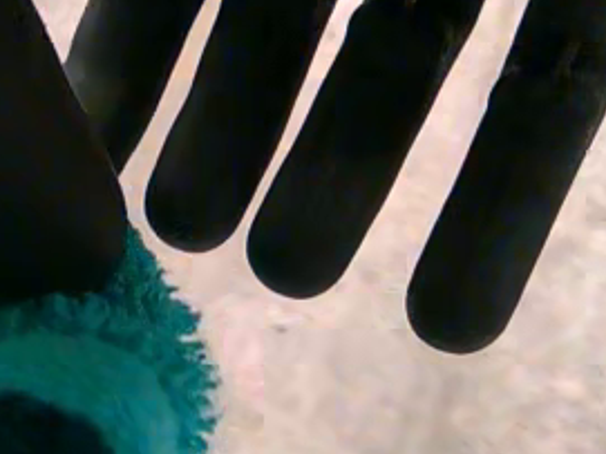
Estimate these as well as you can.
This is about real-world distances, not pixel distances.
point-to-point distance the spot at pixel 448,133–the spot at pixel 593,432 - 26.6 centimetres
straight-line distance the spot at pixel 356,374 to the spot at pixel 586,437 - 18.2 centimetres
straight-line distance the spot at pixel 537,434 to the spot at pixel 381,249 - 19.5 centimetres
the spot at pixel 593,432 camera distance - 67.1 centimetres
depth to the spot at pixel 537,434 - 68.3 centimetres
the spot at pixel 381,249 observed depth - 76.2 centimetres
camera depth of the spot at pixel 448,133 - 76.7 centimetres
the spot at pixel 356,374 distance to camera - 74.1 centimetres
